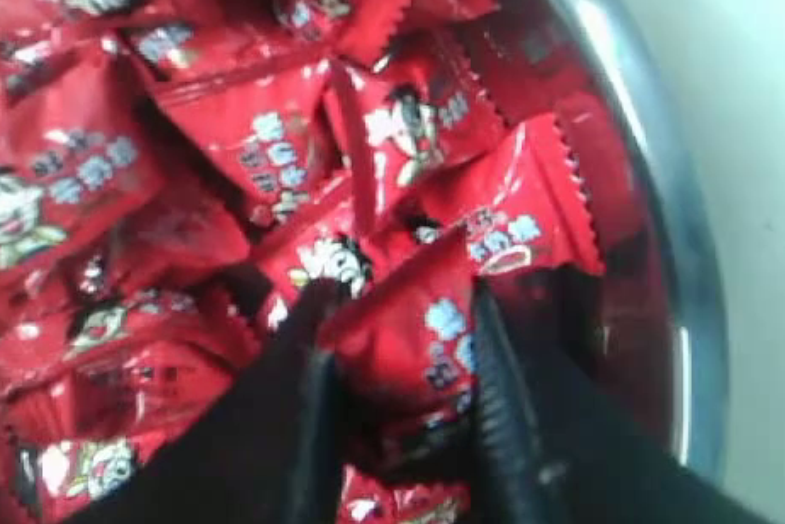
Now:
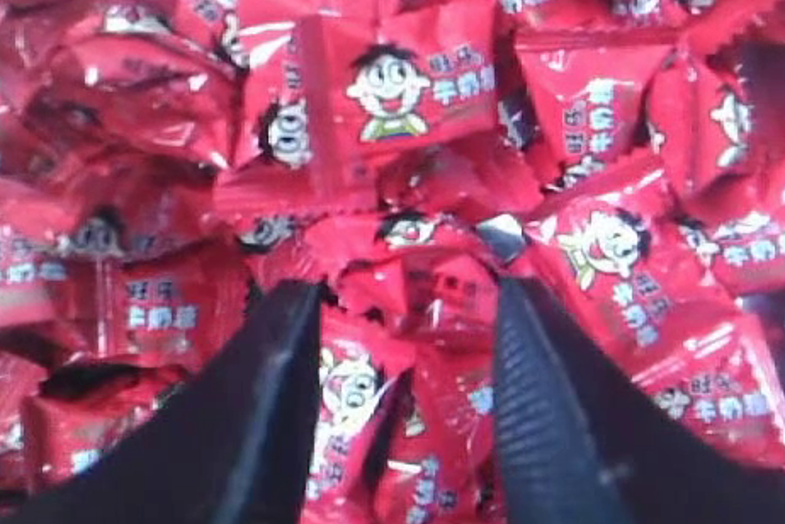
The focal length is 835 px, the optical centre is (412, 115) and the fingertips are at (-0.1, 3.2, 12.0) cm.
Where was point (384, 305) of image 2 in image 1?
[61, 423]
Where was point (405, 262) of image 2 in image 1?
[76, 373]
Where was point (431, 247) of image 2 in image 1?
[115, 343]
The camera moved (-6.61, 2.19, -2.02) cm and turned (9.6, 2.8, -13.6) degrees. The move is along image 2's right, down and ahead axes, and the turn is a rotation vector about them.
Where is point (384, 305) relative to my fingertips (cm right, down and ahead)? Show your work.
In image 1: (61, 423)
Lens distortion: small
With the camera's turn undone = (61, 423) rotated by (-9.6, -2.8, 13.6) degrees = (-103, 494)
Parallax in x = -103 - 384 = -487 px
Pixels from centre = -103 - 412 = -515 px
Depth = (focal length × move right - pixels from centre × move ahead) / parallax = (835 × (-6.61) - (-515) × (-2.02)) / (-487) = (-5519.35 - 1040.3) / (-487) = -6559.65 / (-487) = 13.5 cm
Right of the camera = (x - centre x) × depth / focal length = (384 - 412) × 13.5 / 835 = -0.5 cm
Down from the camera = (y - centre y) × depth / focal length = (305 - 115) × 13.5 / 835 = 3.1 cm
Offset = (right, down, depth) - fingertips = (-0.5, 3.1, 13.5) - (-0.1, 3.2, 12.0) = (-0.4, -0.1, 1.5) cm
If I closed now, would that point be between the fingertips? maybe
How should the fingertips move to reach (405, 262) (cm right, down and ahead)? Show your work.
In image 1: (76, 373)
Lens distortion: small
With the camera's turn undone = (76, 373) rotated by (-9.6, -2.8, 13.6) degrees = (-68, 441)
Parallax in x = -68 - 405 = -473 px
Pixels from centre = -68 - 412 = -480 px
Depth = (focal length × move right - pixels from centre × move ahead) / parallax = (835 × (-6.61) - (-480) × (-2.02)) / (-473) = (-5519.35 - 969.6) / (-473) = -6488.95 / (-473) = 13.7 cm
Right of the camera = (x - centre x) × depth / focal length = (405 - 412) × 13.7 / 835 = -0.1 cm
Down from the camera = (y - centre y) × depth / focal length = (262 - 115) × 13.7 / 835 = 2.4 cm
Offset = (right, down, depth) - fingertips = (-0.1, 2.4, 13.7) - (-0.1, 3.2, 12.0) = (0.0, -0.8, 1.7) cm
If I closed now, would that point be between the fingertips? no
